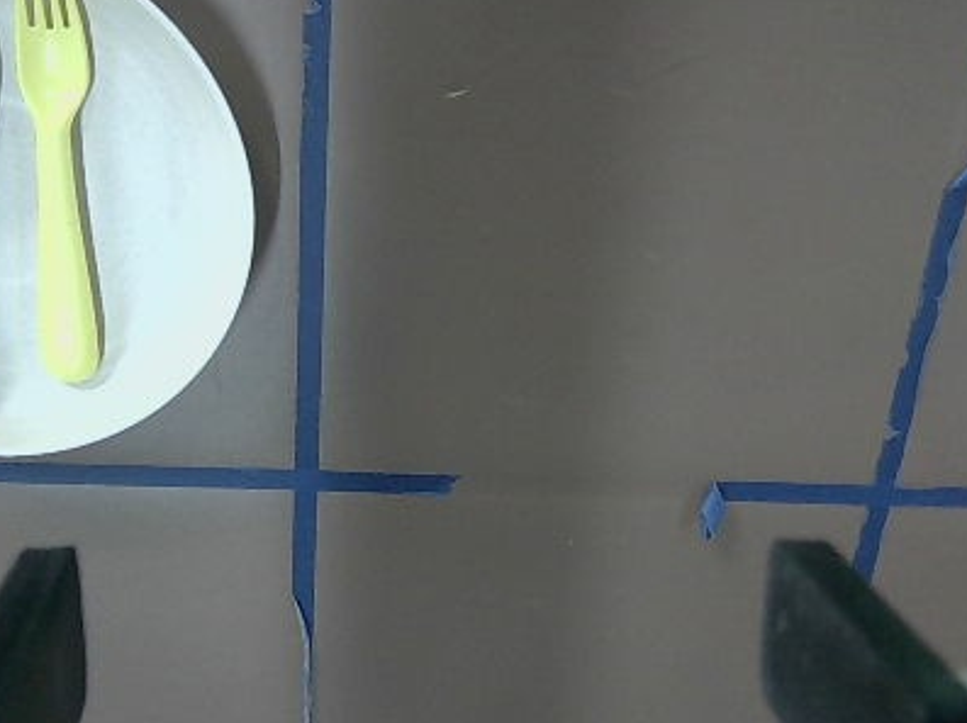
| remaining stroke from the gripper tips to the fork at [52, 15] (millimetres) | 255 |
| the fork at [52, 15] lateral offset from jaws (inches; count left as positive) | 5 |
